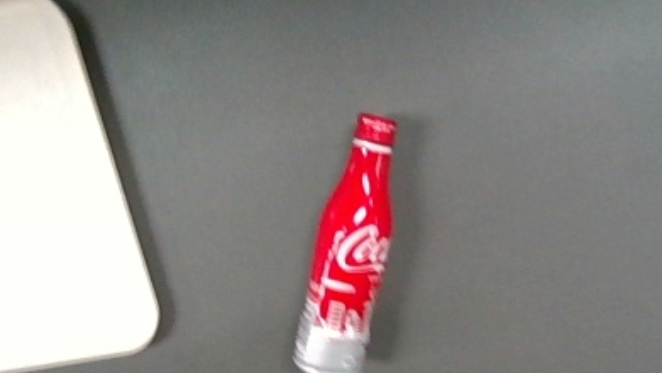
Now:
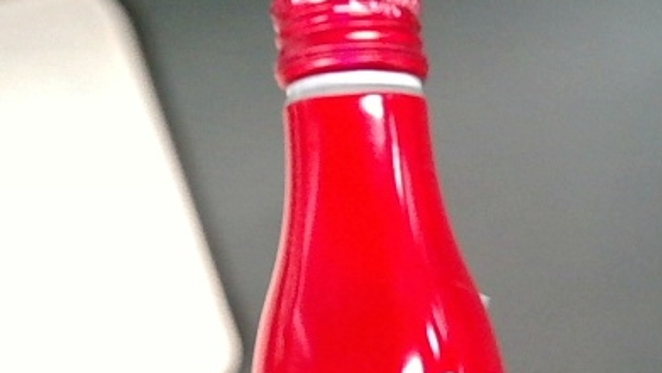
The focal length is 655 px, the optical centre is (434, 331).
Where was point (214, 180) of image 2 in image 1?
[145, 169]
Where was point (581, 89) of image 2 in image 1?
[472, 105]
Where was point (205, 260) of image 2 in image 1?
[136, 237]
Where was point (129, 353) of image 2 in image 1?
[73, 313]
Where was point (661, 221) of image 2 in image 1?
[550, 233]
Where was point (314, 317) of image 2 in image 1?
moved
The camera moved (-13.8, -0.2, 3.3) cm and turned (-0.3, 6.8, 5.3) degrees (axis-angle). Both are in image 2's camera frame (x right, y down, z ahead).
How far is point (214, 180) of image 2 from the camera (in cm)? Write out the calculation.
In image 1: (145, 169)
Lens distortion: small
With the camera's turn undone = (145, 169) rotated by (0.3, -6.8, -5.3) degrees = (31, 188)
Shift in x = 31 − 214 = -183 px
Pixels from centre = 31 − 434 = -403 px
Depth = (focal length × move right − pixels from centre × move ahead) / shift = (655 × (-13.8) − (-403) × 3.3) / (-183) = (-9039 − (-1329.9)) / (-183) = -7709.1 / (-183) = 42.1 cm
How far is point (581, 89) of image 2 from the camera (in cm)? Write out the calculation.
In image 1: (472, 105)
Lens distortion: small
With the camera's turn undone = (472, 105) rotated by (0.3, -6.8, -5.3) degrees = (373, 102)
Shift in x = 373 − 581 = -208 px
Pixels from centre = 373 − 434 = -61 px
Depth = (focal length × move right − pixels from centre × move ahead) / shift = (655 × (-13.8) − (-61) × 3.3) / (-208) = (-9039 − (-201.3)) / (-208) = -8837.7 / (-208) = 42.5 cm
